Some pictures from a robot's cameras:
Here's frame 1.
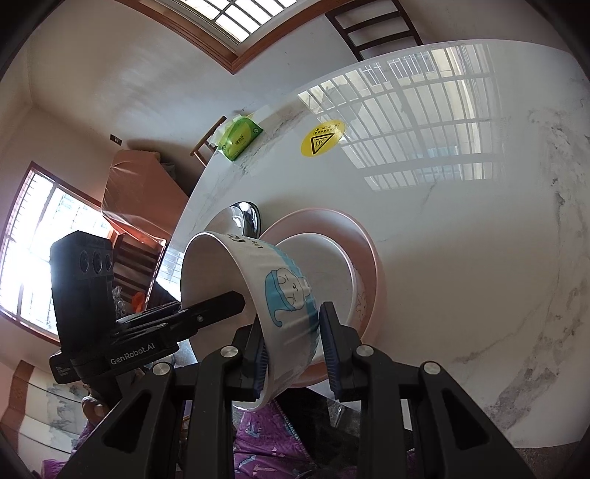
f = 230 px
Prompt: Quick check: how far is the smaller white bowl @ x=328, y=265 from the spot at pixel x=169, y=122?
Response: 2.116 m

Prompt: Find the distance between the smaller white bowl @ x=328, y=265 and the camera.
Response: 0.174 m

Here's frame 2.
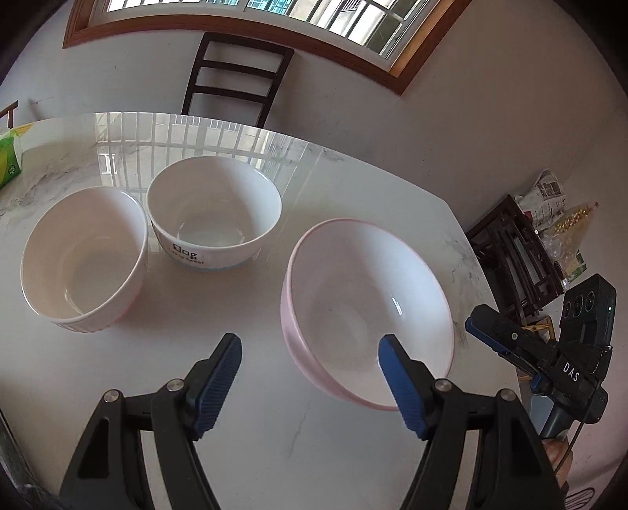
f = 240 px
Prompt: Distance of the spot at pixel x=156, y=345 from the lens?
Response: 0.152 m

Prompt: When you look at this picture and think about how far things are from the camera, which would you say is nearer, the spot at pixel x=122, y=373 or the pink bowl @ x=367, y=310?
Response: the spot at pixel x=122, y=373

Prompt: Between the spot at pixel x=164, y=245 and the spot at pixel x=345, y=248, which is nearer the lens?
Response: the spot at pixel x=164, y=245

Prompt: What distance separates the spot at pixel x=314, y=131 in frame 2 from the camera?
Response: 0.945 m

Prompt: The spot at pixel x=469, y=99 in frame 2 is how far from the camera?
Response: 0.783 m

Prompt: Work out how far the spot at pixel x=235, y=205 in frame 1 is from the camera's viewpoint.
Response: 0.396 m

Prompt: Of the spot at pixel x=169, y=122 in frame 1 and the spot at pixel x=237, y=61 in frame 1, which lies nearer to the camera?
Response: the spot at pixel x=237, y=61 in frame 1

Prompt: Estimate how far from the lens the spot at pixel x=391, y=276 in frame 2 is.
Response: 0.213 m

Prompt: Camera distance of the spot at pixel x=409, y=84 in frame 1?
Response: 0.287 m

